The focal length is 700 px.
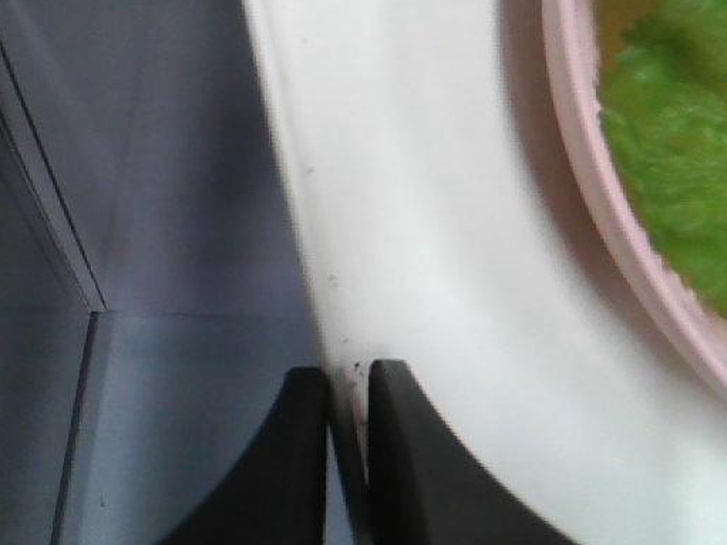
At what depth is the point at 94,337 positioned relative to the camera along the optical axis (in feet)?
3.05

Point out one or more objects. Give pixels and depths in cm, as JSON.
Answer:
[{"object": "leaf", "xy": [719, 138], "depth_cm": 14.4}]

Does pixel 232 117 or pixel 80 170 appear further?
pixel 80 170

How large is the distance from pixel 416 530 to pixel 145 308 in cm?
88.6

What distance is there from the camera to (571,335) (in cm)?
14.9

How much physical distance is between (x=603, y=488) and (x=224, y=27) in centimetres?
36.9

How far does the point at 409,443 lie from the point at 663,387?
0.09 m

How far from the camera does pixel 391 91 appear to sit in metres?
0.14

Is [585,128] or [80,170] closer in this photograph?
[585,128]

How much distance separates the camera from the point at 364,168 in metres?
0.14

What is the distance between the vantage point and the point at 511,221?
14.6 centimetres

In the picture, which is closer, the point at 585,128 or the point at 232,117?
the point at 585,128

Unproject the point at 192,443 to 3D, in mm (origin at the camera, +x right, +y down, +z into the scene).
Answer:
(-237, 236, 980)

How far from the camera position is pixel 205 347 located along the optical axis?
40.37 inches

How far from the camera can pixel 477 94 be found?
144mm

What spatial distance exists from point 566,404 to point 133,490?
915 millimetres

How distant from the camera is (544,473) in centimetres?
14.6

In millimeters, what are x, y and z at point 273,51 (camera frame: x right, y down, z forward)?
(-18, -43, 134)
